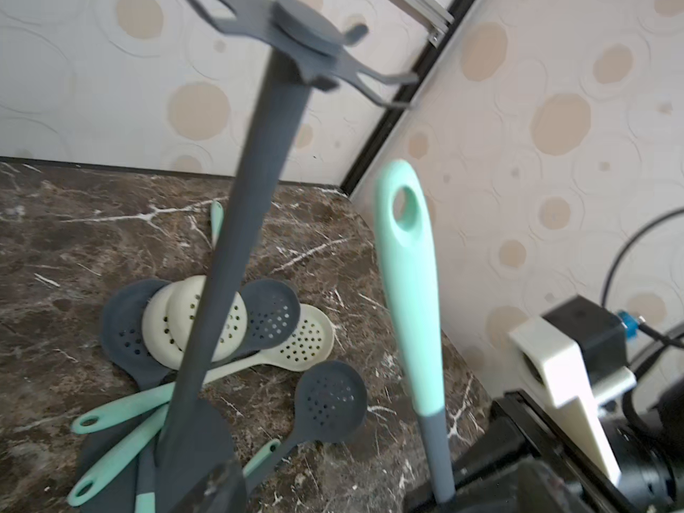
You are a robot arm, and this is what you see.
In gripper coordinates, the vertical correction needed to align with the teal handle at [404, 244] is 4.4 cm up.
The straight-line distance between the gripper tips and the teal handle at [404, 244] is 6.4 cm.
